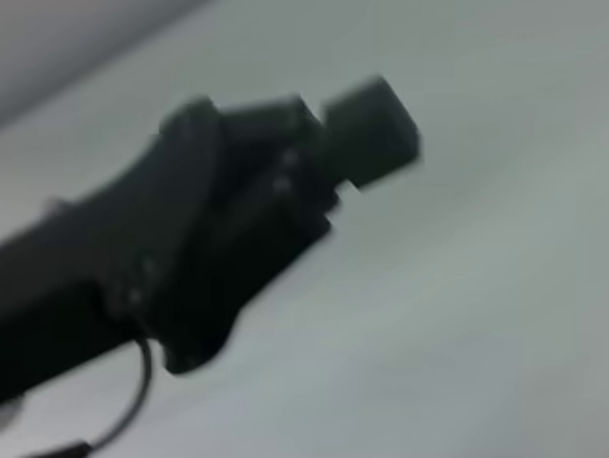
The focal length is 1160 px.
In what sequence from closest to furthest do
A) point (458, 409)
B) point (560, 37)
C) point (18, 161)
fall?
point (458, 409) < point (560, 37) < point (18, 161)

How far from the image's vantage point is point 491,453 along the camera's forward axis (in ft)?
1.28

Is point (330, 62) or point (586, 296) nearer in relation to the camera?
point (586, 296)

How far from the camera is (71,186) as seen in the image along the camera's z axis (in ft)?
2.02

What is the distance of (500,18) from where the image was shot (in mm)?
549

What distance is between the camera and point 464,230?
46.7 centimetres

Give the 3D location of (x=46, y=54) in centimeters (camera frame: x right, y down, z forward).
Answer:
(-15.0, -10.2, 68.8)

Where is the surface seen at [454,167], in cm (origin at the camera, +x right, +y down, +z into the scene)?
(6.5, -2.6, 49.4)

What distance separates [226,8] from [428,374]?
316 mm

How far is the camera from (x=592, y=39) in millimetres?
509

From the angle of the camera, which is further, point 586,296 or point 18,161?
point 18,161

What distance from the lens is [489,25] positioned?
54.9 centimetres

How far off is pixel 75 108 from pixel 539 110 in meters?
0.29

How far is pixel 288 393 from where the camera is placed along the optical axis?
0.45 metres

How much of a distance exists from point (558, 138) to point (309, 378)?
0.14 meters

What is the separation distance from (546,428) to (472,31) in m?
0.23

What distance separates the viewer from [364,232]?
494 millimetres

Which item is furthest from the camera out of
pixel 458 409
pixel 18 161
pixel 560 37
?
pixel 18 161

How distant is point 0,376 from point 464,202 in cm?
22.6

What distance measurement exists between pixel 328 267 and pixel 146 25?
26.8 centimetres

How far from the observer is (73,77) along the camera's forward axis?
0.70 meters

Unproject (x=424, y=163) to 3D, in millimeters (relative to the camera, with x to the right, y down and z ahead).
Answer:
(52, -29, 505)
